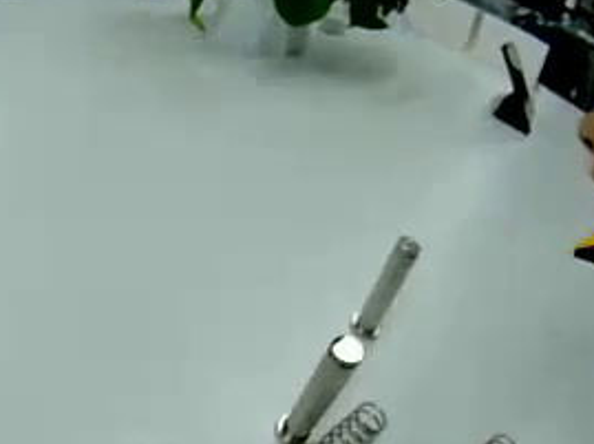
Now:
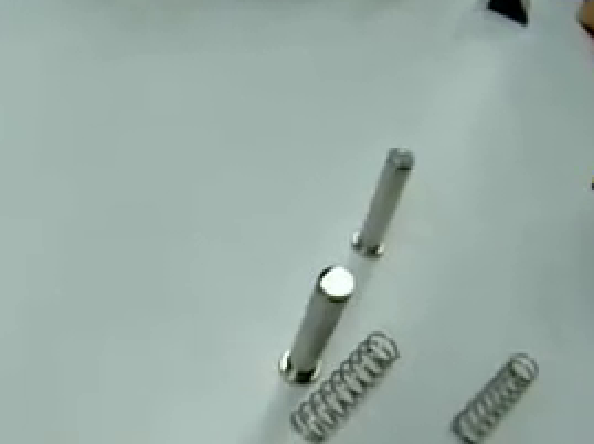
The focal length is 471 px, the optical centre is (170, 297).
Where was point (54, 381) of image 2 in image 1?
[50, 411]
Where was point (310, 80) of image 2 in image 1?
[322, 165]
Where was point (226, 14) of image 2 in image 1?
[248, 91]
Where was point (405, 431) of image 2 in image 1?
out of view
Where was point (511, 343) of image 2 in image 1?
[492, 424]
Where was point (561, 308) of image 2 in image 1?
[540, 397]
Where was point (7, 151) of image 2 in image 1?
[27, 185]
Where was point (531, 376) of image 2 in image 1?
out of view
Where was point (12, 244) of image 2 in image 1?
[22, 274]
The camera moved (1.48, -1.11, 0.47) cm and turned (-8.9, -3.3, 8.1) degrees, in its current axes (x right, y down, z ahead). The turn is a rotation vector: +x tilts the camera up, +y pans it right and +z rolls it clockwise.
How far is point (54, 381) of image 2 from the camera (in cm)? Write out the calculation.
Match in image 1: (50, 411)
Lens distortion: small
Without the rotation = (50, 411) rotated by (8.9, 3.3, -8.1) degrees = (93, 348)
Parallax in x = 93 - 54 = 39 px
Pixels from centre = 93 - 170 = -77 px
Depth = (focal length * move right - pixels from centre * move ahead) / parallax = (471 * 1.48 - (-77) * 0.47) / 39 = (697.08 - (-36.19)) / 39 = 733.27 / 39 = 18.8 cm
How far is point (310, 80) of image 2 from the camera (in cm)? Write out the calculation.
Match in image 1: (322, 165)
Lens distortion: too large to triangulate
Estimated depth: about 32.1 cm
